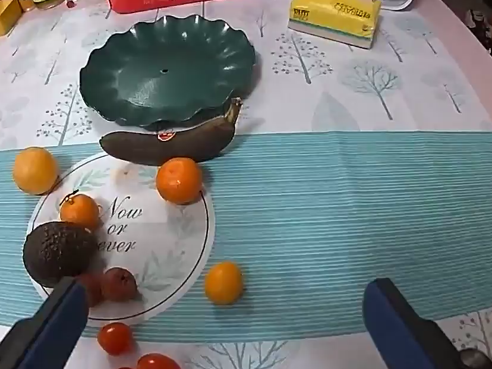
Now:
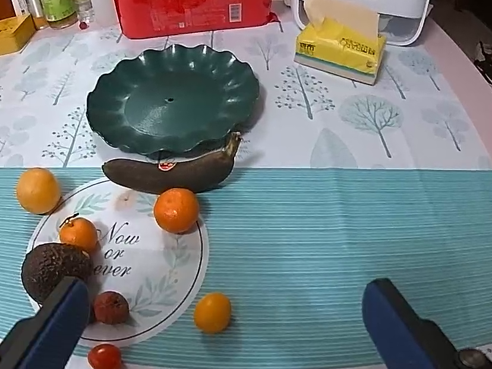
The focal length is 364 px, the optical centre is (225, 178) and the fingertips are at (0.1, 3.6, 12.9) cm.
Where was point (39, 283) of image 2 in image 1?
[42, 264]
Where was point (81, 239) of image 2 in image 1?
[83, 215]
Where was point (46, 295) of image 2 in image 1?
[49, 281]
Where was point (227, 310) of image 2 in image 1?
[238, 279]
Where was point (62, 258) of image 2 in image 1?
[65, 236]
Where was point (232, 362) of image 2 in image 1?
[246, 333]
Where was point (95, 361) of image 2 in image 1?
[105, 341]
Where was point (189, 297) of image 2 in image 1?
[197, 269]
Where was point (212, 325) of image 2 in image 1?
[223, 296]
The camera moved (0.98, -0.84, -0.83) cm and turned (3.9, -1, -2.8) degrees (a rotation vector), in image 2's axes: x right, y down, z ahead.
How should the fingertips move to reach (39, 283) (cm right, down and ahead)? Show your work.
Match in image 1: (42, 264)
Lens distortion: too large to triangulate
Depth ~ 28.2 cm
Right of the camera ~ -16.5 cm
Down from the camera ~ 9.3 cm
From the fingertips = (right, down, depth) - fingertips = (-16.5, 9.3, 28.2) - (0.1, 3.6, 12.9) = (-16.6, 5.7, 15.3) cm
If I closed now, would that point be between the fingertips? no
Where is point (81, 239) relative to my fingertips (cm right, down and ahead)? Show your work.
Match in image 1: (83, 215)
Lens distortion: too large to triangulate
Depth ~ 33.5 cm
Right of the camera ~ -14.2 cm
Down from the camera ~ 5.9 cm
From the fingertips = (right, down, depth) - fingertips = (-14.2, 5.9, 33.5) - (0.1, 3.6, 12.9) = (-14.3, 2.3, 20.6) cm
If I closed now, would that point be between the fingertips? no
